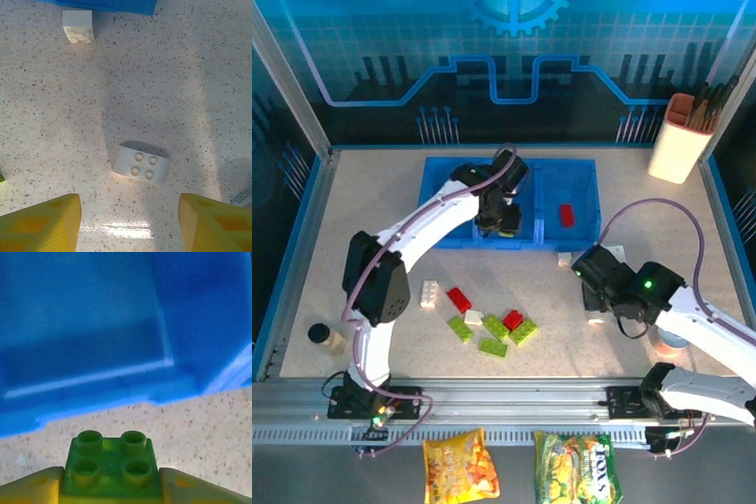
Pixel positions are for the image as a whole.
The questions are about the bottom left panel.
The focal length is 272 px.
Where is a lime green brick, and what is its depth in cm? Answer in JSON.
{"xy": [110, 485], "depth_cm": 8.5}
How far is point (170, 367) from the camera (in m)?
0.19
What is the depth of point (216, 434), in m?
0.24
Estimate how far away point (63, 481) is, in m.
0.08
